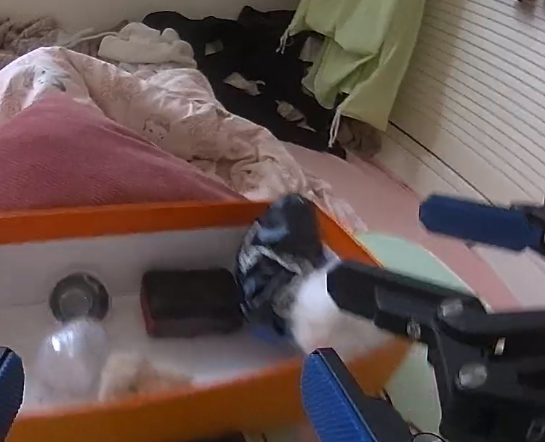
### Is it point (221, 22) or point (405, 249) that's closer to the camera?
point (405, 249)

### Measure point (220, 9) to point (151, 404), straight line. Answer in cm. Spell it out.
one hundred forty centimetres

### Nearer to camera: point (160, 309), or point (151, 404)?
point (151, 404)

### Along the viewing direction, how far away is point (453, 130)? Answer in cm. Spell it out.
one hundred one centimetres

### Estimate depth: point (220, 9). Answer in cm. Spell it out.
one hundred thirty-two centimetres

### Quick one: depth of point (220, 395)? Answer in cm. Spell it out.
sixteen centimetres

